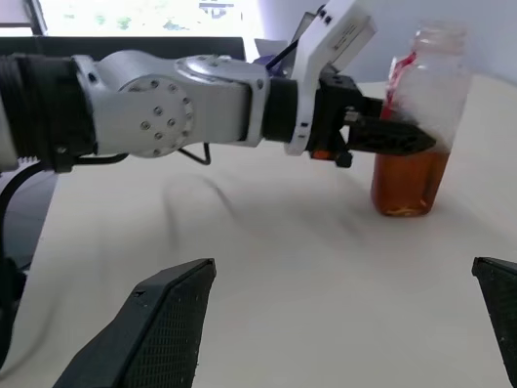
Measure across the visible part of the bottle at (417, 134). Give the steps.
True size ≈ 16.0 cm
Endpoints: (401, 216), (441, 22)
Apparent size = √((441 − 401)² + (216 − 22)²) = 198 px
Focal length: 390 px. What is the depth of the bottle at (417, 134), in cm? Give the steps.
Distance from the camera = focal length × true size ÷ apparent size = 390 × 16.0 ÷ 198 = 31.5 cm
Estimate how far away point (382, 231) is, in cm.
33.9
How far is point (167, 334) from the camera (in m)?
0.071
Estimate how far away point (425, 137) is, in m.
0.313
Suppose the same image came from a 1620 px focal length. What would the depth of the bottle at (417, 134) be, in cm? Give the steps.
Distance from the camera = focal length × true size ÷ apparent size = 1620 × 16.0 ÷ 198 = 130.9 cm
